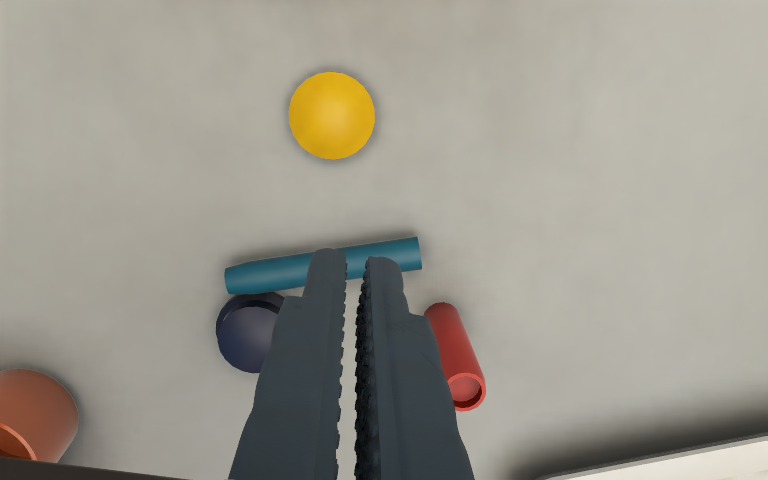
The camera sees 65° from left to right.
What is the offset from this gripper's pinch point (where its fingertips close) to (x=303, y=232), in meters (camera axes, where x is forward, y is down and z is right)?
(0.154, -0.020, -0.037)

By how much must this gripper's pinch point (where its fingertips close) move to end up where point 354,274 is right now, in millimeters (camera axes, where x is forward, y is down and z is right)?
(143, 4, -6)

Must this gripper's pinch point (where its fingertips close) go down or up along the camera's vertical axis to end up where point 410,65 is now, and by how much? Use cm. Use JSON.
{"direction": "up", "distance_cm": 11.2}

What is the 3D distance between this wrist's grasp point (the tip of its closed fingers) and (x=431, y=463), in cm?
10.9

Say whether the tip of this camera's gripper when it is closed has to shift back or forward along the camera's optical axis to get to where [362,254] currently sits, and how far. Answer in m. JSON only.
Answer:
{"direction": "forward", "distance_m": 0.141}

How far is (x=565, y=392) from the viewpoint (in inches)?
15.80

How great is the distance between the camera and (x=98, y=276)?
364mm

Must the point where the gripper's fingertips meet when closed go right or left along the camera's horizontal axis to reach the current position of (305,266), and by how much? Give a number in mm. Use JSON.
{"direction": "left", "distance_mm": 34}

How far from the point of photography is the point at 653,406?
407mm

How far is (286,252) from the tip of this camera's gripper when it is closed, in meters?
0.165

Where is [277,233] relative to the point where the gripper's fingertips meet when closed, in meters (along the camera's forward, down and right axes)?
(0.154, -0.020, -0.052)

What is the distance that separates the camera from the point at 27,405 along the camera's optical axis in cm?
34.8

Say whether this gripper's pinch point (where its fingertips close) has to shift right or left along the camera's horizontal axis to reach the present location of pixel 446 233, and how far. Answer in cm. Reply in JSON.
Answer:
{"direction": "right", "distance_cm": 4.9}

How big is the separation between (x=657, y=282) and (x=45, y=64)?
379 mm

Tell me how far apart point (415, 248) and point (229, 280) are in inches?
4.29

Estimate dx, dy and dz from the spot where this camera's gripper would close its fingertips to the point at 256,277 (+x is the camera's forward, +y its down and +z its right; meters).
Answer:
(0.140, 0.006, -0.062)

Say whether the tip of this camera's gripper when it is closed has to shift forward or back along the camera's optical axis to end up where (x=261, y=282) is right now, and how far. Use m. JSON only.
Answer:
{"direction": "forward", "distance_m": 0.141}

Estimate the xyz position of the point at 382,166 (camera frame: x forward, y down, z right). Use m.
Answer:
(0.352, -0.043, -0.001)

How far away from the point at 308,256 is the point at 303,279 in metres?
0.014

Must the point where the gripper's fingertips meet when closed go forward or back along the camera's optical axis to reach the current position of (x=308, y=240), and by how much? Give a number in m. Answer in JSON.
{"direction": "forward", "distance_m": 0.156}
